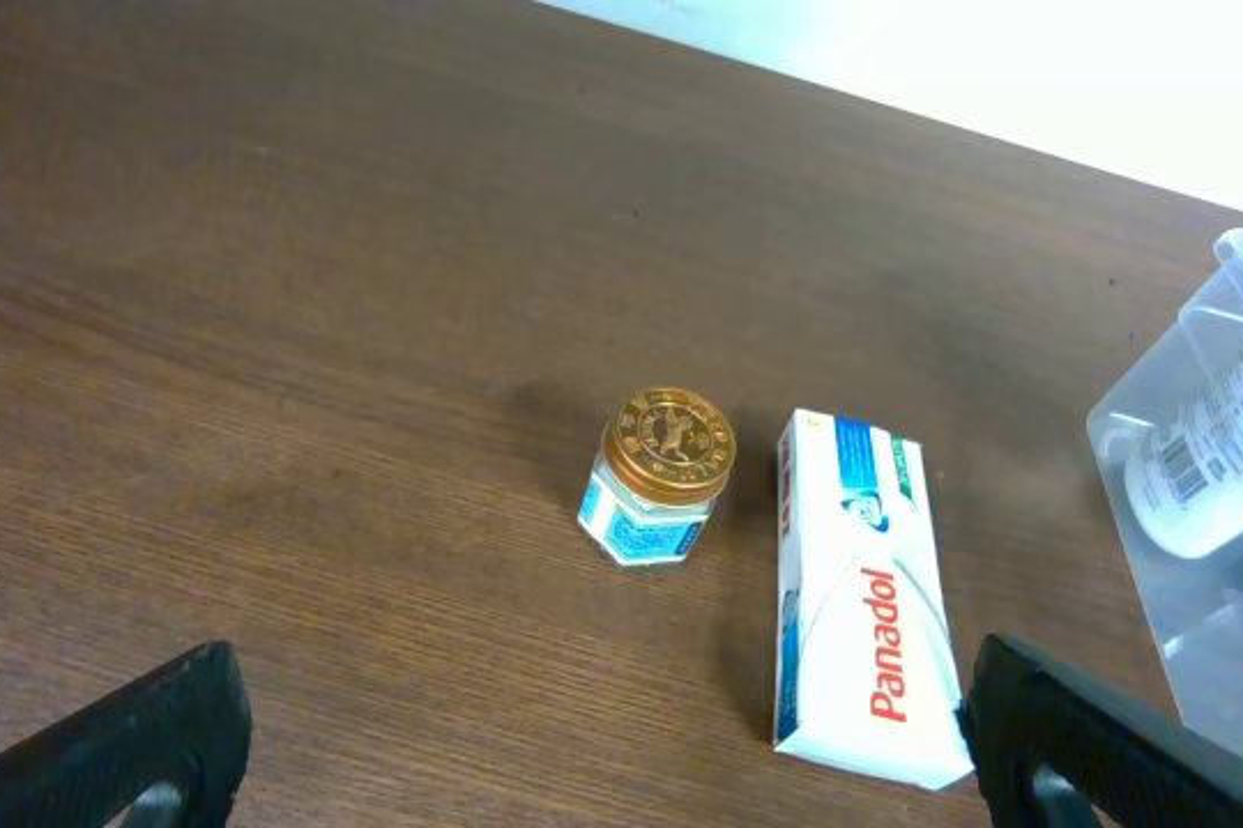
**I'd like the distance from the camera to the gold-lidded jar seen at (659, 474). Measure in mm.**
I'd estimate 217 mm.

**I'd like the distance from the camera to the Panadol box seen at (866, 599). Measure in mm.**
I'd estimate 230 mm.

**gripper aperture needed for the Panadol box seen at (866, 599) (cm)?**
About 5.1 cm, judging by the image.

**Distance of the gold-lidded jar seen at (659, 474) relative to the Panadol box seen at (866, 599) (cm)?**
Around 7.7 cm.

